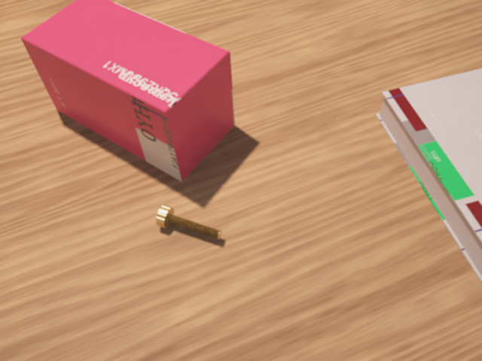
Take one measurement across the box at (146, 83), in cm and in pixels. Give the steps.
Real size ≈ 15.2 cm
Endpoints: (42, 23), (229, 130)
Size in the image = √((229 - 42)² + (130 - 23)²) = 215 px
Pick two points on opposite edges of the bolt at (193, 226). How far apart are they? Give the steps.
Real size ≈ 4.3 cm
Endpoints: (158, 214), (220, 235)
Size in the image = √((220 - 158)² + (235 - 214)²) = 65 px
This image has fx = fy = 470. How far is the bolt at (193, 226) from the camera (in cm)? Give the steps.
Depth = focal length × real size / size in the image = 470 × 4.3 / 65 = 31.1 cm
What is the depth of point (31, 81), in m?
0.403
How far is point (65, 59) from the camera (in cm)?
30.8
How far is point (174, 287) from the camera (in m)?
0.288
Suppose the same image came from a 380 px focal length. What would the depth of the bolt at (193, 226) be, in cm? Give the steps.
Depth = focal length × real size / size in the image = 380 × 4.3 / 65 = 25.1 cm
